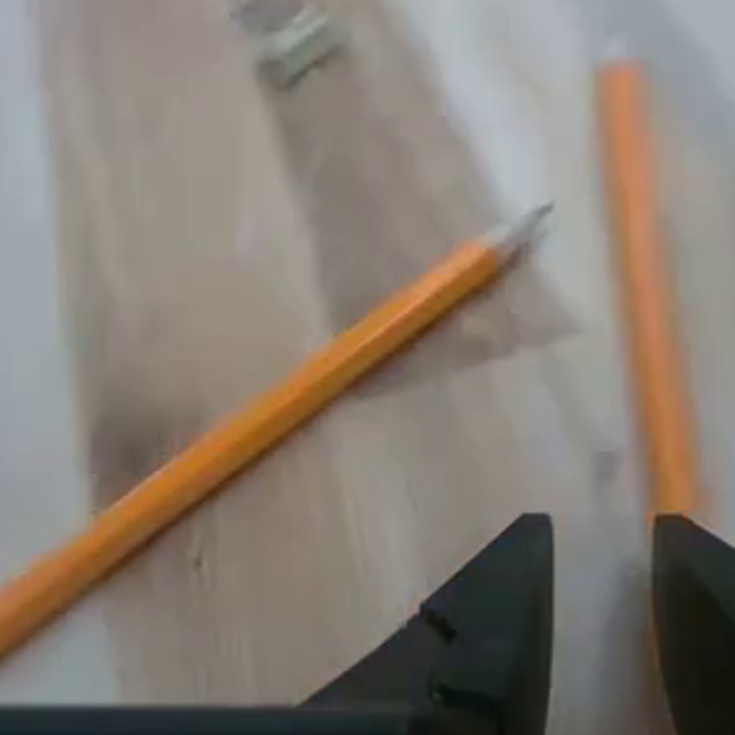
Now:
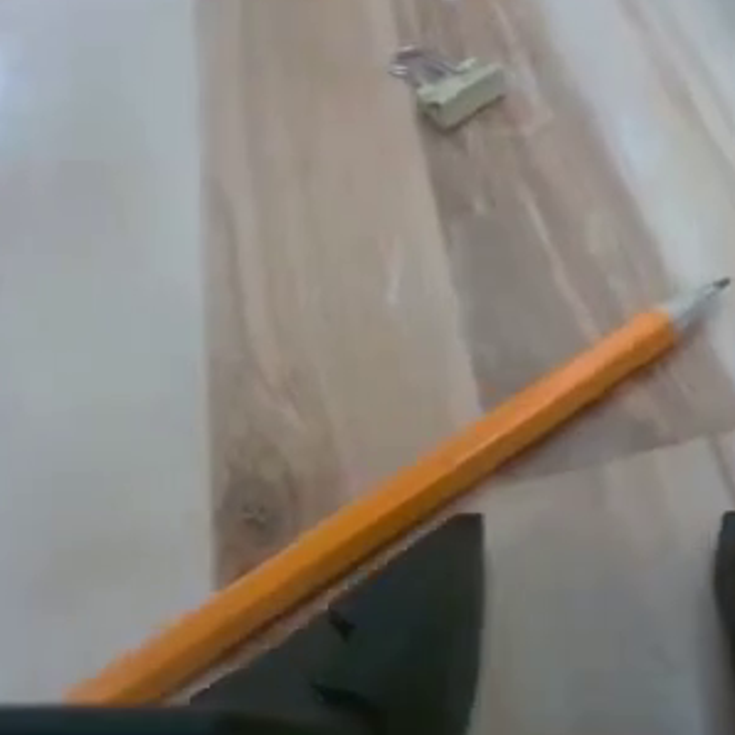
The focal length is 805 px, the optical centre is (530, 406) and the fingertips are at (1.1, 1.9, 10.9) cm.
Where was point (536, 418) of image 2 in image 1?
[380, 340]
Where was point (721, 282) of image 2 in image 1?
[545, 208]
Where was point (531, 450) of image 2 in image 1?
[377, 369]
